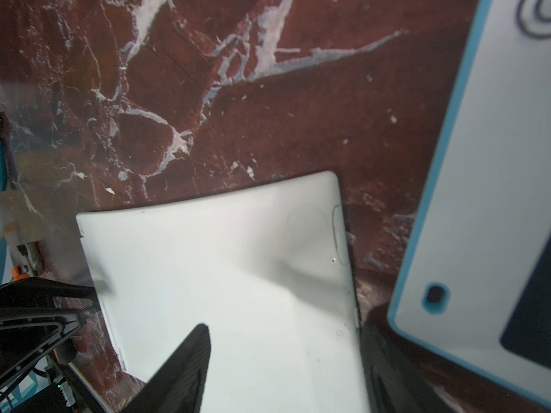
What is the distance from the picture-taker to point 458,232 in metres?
0.067

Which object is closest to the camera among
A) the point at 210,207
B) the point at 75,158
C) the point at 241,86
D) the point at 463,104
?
the point at 463,104

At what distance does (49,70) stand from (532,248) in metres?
0.327

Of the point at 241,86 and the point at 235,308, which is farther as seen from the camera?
the point at 235,308

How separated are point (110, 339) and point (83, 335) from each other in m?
0.095

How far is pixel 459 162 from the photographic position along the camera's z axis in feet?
0.208

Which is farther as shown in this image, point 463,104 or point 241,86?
point 241,86

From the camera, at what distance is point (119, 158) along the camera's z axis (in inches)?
6.85

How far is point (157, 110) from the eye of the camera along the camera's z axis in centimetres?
13.9

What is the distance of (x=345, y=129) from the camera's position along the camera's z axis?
3.28 inches

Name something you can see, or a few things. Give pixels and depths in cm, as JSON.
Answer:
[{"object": "blue-framed tablet", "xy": [494, 179], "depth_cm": 6.0}]

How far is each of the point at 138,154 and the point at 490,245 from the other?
0.609ft

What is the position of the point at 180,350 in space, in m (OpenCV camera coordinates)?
(-0.031, 0.045, 0.079)

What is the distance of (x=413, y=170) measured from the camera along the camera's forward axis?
74 mm

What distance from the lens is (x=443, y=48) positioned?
6.4 cm

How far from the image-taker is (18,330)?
0.657 ft

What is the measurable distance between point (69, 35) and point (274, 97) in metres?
0.190

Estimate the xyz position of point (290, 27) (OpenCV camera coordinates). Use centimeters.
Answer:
(0.6, -6.3, 8.6)
